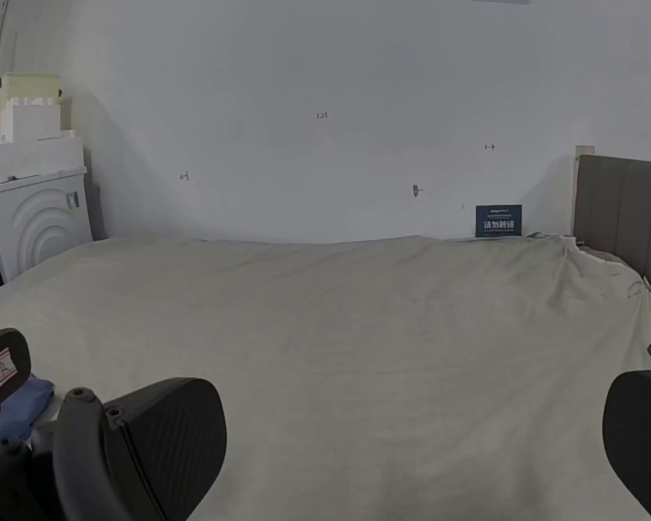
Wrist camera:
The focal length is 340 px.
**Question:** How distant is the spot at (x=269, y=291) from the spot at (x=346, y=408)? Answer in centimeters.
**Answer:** 44.5 centimeters

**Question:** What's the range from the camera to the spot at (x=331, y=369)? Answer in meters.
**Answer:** 0.542 meters

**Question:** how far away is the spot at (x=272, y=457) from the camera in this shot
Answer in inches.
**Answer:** 15.3 inches

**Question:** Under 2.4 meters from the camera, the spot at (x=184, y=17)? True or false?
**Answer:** true

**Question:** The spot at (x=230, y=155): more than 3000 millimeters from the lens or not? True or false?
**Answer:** false

